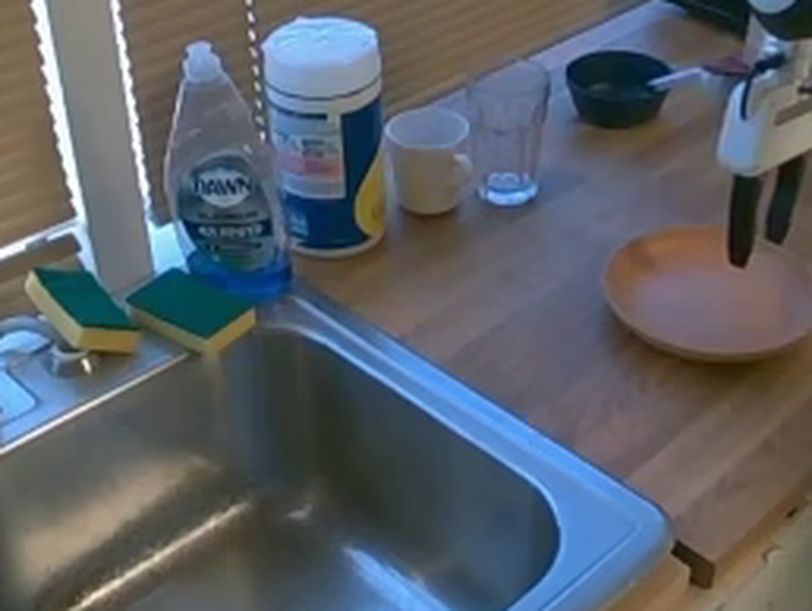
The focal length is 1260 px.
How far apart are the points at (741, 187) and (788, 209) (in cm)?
10.9
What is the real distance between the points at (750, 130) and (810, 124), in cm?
12.5
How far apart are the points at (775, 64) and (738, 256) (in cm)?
17.7
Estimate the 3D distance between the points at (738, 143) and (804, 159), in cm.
15.4
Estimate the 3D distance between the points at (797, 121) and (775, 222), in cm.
12.3
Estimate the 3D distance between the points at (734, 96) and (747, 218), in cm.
12.0
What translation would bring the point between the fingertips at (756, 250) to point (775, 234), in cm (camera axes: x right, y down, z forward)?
2.5, -1.3, 2.9
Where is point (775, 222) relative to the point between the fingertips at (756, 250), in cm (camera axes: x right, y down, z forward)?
2.5, -2.5, 2.7
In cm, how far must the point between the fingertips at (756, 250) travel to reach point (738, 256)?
4.8
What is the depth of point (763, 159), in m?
1.061
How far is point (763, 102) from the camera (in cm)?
103.5
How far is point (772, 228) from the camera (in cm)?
119.3
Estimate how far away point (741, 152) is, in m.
1.046
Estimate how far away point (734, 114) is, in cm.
104.7
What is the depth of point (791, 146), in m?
1.110
